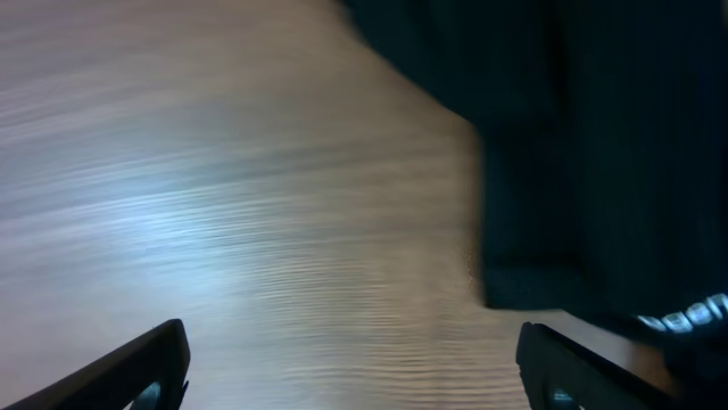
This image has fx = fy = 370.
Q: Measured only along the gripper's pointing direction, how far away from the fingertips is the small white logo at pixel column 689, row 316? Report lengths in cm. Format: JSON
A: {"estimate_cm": 3.1}
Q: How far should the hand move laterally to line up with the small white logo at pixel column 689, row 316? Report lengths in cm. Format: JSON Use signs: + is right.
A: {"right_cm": 11.7}
